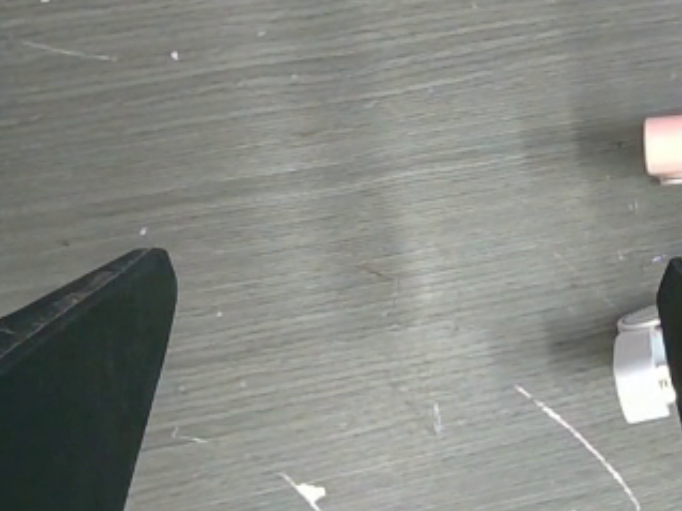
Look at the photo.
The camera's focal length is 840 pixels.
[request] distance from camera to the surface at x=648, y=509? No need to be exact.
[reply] 15 inches
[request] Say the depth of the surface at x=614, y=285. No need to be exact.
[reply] 14 inches
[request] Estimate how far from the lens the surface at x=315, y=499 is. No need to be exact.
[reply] 14 inches
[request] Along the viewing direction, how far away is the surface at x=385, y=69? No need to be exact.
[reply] 14 inches
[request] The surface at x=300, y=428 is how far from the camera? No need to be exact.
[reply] 14 inches
